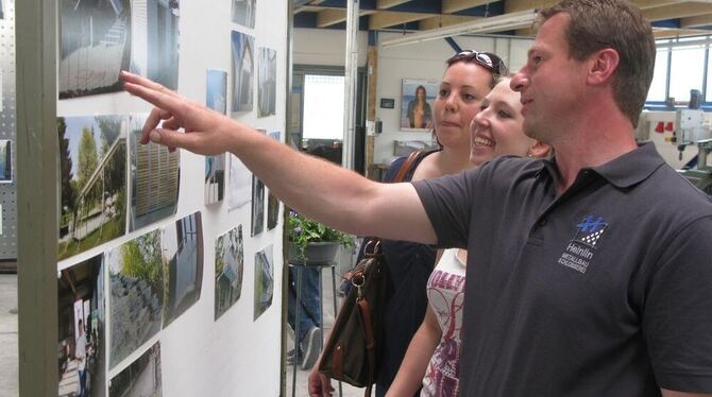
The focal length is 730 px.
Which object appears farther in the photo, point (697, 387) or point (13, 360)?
point (13, 360)

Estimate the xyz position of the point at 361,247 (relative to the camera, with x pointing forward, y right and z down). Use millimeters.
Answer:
(2154, 17, 146)

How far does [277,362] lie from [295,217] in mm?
1606

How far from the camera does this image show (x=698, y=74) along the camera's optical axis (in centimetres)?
1352

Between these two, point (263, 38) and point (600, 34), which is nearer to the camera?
point (600, 34)

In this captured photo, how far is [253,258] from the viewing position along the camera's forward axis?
6.04ft

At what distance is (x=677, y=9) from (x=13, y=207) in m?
7.89

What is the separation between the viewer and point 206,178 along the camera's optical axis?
4.75 ft

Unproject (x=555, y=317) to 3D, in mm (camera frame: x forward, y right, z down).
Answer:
(1154, 316, 190)

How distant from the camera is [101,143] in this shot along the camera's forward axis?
101cm

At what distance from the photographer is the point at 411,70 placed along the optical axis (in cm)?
1266

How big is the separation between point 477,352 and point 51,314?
758 mm

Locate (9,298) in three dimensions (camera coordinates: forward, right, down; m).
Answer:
(5.77, -2.76, 0.80)

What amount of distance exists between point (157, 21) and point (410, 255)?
3.42 ft

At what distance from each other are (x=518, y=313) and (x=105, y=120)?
0.72m

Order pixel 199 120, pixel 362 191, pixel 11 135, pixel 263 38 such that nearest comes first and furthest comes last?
pixel 199 120, pixel 362 191, pixel 263 38, pixel 11 135

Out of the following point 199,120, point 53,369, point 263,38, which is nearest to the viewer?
point 53,369

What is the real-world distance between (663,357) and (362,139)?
1024 cm

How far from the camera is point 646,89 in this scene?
1.29 meters

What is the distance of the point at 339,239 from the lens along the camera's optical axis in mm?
3965

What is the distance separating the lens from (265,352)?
2.04 m

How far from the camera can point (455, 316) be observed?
171 centimetres

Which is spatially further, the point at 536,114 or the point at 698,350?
the point at 536,114
